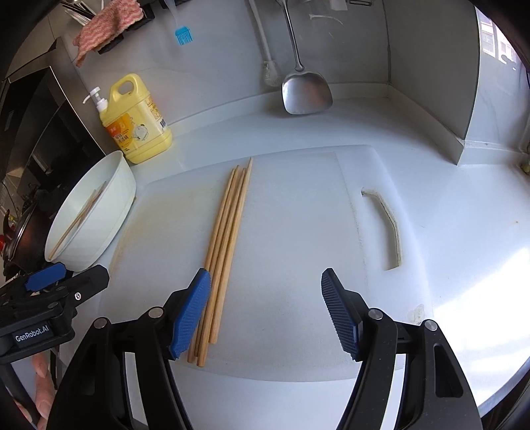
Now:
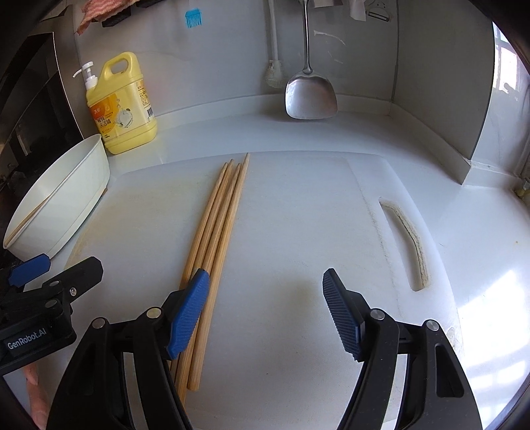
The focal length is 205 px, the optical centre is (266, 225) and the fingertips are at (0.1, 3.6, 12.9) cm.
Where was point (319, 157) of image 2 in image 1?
[311, 154]
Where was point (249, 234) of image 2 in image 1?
[251, 230]
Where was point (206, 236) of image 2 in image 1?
[220, 235]
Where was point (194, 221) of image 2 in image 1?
[211, 221]
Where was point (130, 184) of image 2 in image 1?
[156, 192]
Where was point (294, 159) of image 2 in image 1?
[290, 158]
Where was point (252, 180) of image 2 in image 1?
[255, 181]
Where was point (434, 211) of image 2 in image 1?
[420, 196]
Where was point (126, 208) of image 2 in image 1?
[156, 214]
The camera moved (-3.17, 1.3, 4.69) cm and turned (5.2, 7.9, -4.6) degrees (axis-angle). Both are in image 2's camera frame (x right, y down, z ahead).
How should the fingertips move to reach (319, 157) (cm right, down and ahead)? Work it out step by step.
In image 1: (311, 154)
Lens distortion: small
Corrected for the turn = (311, 154) rotated by (-5.2, -7.9, 4.6) degrees = (286, 178)
Parallax in x = 286 - 319 = -33 px
Pixels from centre = 286 - 266 = 20 px
Depth = (focal length × move right - pixels from centre × move ahead) / parallax = (205 × (-3.17) - 20 × 4.69) / (-33) = (-649.85 - 93.8) / (-33) = -743.65 / (-33) = 22.5 cm
Right of the camera ≈ 6.2 cm
Down from the camera ≈ -7.9 cm
From the fingertips = (right, down, depth) - fingertips = (6.2, -7.9, 22.5) - (0.1, 3.6, 12.9) = (6.1, -11.5, 9.6) cm
Would closing now pinch that exact spot? no
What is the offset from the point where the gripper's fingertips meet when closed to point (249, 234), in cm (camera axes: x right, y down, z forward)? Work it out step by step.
In image 1: (251, 230)
Lens distortion: small
Corrected for the turn = (251, 230) rotated by (-5.2, -7.9, 4.6) degrees = (221, 247)
Parallax in x = 221 - 249 = -28 px
Pixels from centre = 221 - 266 = -45 px
Depth = (focal length × move right - pixels from centre × move ahead) / parallax = (205 × (-3.17) - (-45) × 4.69) / (-28) = (-649.85 - (-211.05)) / (-28) = -438.8 / (-28) = 15.7 cm
Right of the camera = (x - centre x) × depth / focal length = (249 - 266) × 15.7 / 205 = -1.3 cm
Down from the camera = (y - centre y) × depth / focal length = (234 - 225) × 15.7 / 205 = 0.7 cm
From the fingertips = (right, down, depth) - fingertips = (-1.3, 0.7, 15.7) - (0.1, 3.6, 12.9) = (-1.4, -2.9, 2.8) cm
Would closing now pinch that exact spot? no
